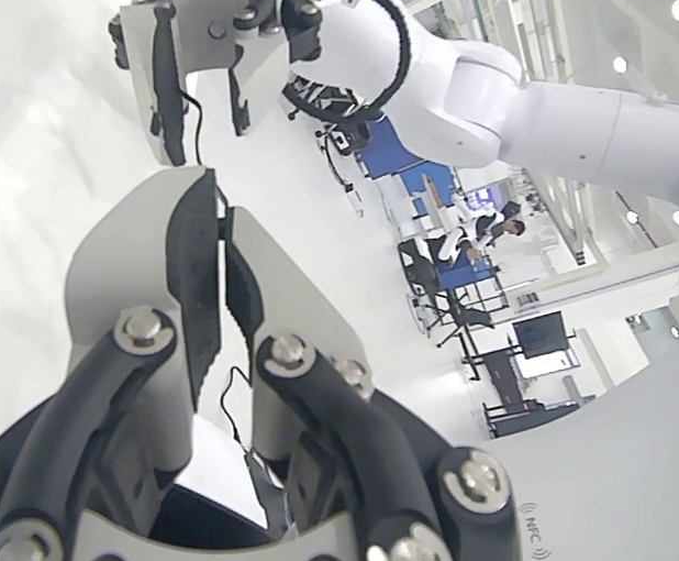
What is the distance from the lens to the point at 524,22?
5.786 meters

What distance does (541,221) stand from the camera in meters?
6.399

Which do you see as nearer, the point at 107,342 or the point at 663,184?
the point at 107,342

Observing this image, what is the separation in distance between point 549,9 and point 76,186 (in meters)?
6.486

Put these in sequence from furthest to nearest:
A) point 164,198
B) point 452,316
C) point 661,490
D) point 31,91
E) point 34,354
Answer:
1. point 452,316
2. point 661,490
3. point 31,91
4. point 34,354
5. point 164,198

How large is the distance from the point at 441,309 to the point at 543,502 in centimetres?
548.7

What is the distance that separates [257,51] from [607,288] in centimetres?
672.6

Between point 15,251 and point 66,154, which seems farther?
point 66,154

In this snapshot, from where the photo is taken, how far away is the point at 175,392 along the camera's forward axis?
0.290 ft

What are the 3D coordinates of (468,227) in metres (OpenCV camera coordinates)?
(1.286, -0.554, 5.726)

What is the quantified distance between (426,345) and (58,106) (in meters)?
5.196

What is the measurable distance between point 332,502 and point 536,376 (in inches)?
276.58

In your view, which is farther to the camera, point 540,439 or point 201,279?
point 540,439

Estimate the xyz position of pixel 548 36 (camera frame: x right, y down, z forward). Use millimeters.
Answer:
(2241, -2613, 5903)

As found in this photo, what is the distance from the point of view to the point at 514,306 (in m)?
6.553

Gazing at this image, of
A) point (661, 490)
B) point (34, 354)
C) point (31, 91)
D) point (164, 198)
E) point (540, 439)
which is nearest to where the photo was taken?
point (164, 198)

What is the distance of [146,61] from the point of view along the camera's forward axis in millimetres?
199

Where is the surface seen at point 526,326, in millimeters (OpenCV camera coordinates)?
(2070, 492, 6636)

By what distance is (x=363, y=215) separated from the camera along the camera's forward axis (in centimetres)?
501.6

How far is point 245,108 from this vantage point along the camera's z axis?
22.0 cm

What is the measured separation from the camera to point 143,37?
0.647 feet

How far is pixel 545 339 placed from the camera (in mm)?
6643

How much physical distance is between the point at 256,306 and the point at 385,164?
5075 millimetres
